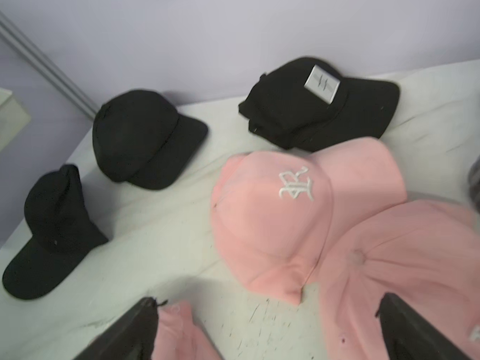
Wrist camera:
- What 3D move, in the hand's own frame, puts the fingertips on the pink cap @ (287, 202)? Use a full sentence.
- Measured from the fingertips in the end effector's frame, the pink cap @ (287, 202) lies 2.4 centimetres right, 6.8 centimetres down and 17.7 centimetres forward.
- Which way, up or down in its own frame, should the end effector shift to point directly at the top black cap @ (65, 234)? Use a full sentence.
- In the gripper's own frame, pointing straight at the top black cap @ (65, 234) requires the gripper to move down.
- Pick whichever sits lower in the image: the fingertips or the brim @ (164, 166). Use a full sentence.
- In the image, the fingertips appear lower than the brim @ (164, 166).
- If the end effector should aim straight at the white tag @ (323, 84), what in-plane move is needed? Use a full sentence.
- Along its own axes, the gripper should go toward the white tag @ (323, 84) by 9.0 centimetres right and 3.5 centimetres up.
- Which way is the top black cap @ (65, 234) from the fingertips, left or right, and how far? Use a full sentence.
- For the fingers to line up with the top black cap @ (65, 234), the hand should shift 33.1 centimetres left.
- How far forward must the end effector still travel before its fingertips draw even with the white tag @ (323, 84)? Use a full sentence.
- Projected onto the approach axis, the distance from the fingertips to the white tag @ (323, 84) comes to 34.4 centimetres.
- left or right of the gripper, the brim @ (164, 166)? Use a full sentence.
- The lateral correction needed for the brim @ (164, 166) is to the left.
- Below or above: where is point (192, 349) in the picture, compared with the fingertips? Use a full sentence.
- Point (192, 349) appears below the fingertips in the picture.
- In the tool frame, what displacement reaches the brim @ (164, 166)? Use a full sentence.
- The fingertips will meet the brim @ (164, 166) after a gripper-frame move of 19.9 centimetres left, 10.9 centimetres down and 35.4 centimetres forward.
